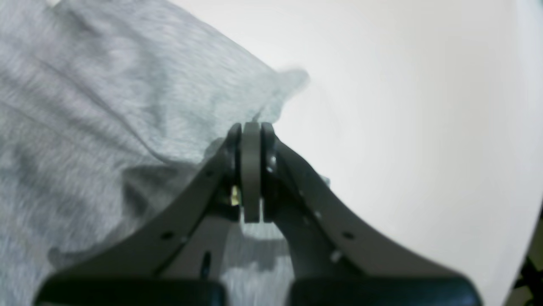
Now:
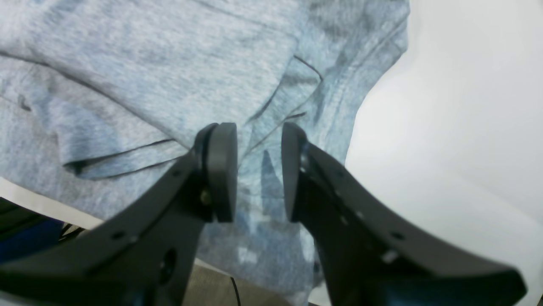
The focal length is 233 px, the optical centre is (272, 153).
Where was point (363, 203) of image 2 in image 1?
on the gripper
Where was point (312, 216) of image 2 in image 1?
on the gripper
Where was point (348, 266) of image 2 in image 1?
on the gripper
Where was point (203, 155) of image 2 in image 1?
on the gripper
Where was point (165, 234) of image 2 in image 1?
on the gripper
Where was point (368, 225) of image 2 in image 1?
on the gripper
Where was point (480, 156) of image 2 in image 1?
out of view
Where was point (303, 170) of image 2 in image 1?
on the gripper
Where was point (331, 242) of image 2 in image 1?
on the gripper
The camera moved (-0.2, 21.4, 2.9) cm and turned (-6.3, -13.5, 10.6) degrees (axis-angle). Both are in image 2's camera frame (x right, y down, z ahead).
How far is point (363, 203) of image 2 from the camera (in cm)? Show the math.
Same point in image 1: it moves with the camera, so can't triangulate
Depth: about 6.6 cm
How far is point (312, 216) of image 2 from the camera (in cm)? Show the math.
Same point in image 1: it moves with the camera, so can't triangulate
Depth: about 8.7 cm
